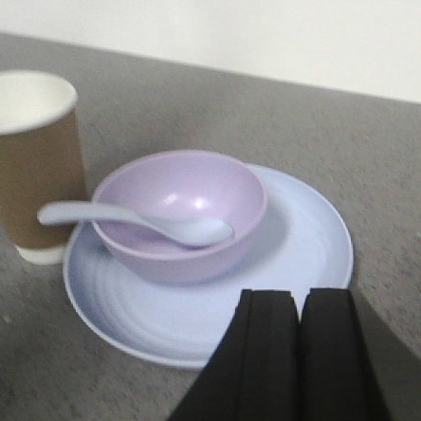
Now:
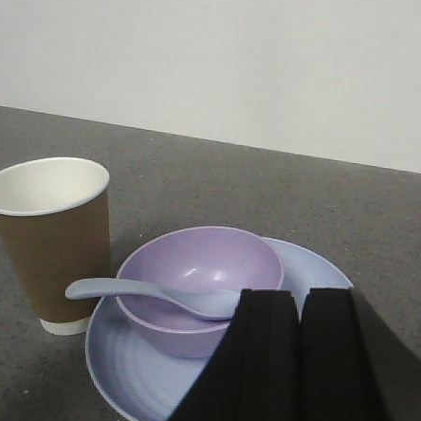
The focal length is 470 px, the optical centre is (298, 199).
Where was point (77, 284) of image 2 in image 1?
[50, 210]
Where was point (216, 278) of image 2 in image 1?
[198, 205]
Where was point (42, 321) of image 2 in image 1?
[18, 249]
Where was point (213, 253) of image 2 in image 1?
[195, 180]
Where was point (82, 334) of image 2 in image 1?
[61, 261]
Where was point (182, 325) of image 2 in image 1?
[165, 253]
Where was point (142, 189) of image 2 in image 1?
[117, 114]
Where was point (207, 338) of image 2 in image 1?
[191, 265]
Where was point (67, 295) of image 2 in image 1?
[41, 221]
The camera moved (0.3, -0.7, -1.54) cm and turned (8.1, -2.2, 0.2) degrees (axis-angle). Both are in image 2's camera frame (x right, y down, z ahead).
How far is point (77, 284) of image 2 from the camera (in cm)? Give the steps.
Match in image 1: (50, 210)
Lens distortion: small
Corrected for the turn = (50, 210) rotated by (-8.1, 2.2, -0.2) degrees = (70, 277)
Shift in x = 70 - 77 = -7 px, too small to triangulate
Depth ≈ 33.7 cm
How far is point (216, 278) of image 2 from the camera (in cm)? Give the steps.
Match in image 1: (198, 205)
Lens distortion: small
Corrected for the turn = (198, 205) rotated by (-8.1, 2.2, -0.2) degrees = (216, 272)
Shift in y = 272 - 278 = -6 px, too small to triangulate
Depth ≈ 43.3 cm
